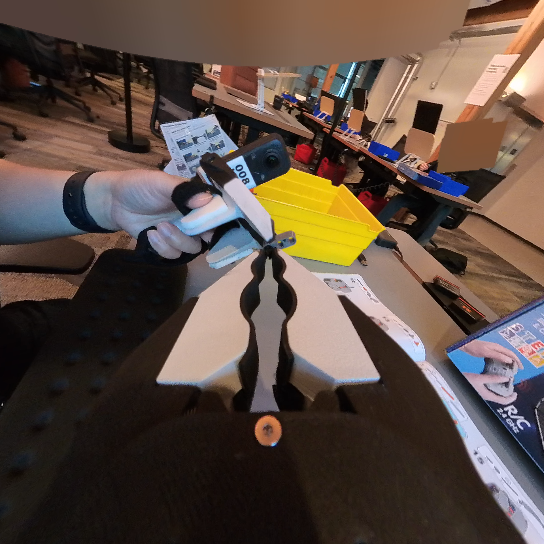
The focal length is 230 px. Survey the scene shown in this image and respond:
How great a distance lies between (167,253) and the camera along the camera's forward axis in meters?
0.224

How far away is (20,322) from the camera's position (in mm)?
302

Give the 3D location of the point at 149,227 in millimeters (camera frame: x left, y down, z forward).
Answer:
(125, -46, 233)

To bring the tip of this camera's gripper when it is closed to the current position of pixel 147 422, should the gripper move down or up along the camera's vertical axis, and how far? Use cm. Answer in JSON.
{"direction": "down", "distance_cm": 5.0}

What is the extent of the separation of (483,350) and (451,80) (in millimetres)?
7228

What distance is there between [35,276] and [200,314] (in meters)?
1.323

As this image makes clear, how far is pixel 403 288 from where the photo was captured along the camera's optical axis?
481 mm

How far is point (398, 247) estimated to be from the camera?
608 millimetres

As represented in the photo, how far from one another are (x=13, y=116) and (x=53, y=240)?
9.425 ft

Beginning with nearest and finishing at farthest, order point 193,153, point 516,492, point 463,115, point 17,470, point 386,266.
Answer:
point 17,470
point 516,492
point 386,266
point 193,153
point 463,115

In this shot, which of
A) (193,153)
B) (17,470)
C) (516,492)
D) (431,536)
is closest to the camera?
(431,536)

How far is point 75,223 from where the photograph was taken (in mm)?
237

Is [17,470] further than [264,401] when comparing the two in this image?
No

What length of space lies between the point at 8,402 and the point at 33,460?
0.046 metres

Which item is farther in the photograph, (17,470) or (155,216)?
(155,216)

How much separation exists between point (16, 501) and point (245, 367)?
0.168m

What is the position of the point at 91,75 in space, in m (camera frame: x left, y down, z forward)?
(2.505, -2.734, 3.175)

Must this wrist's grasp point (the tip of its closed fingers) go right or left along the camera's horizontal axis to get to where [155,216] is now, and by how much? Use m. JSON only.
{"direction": "left", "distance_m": 0.117}

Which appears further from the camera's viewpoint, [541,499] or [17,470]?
[541,499]

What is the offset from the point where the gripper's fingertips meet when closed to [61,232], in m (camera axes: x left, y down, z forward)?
(0.229, -0.030, 0.098)

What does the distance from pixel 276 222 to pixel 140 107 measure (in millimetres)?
4651

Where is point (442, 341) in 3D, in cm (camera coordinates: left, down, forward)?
(-28.9, 11.8, 38.6)

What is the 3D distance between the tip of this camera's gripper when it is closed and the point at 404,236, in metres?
0.738

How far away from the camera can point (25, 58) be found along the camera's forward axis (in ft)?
6.620

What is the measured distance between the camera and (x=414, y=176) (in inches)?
74.16

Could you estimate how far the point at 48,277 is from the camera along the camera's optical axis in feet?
3.266

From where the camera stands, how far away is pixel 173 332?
79 millimetres
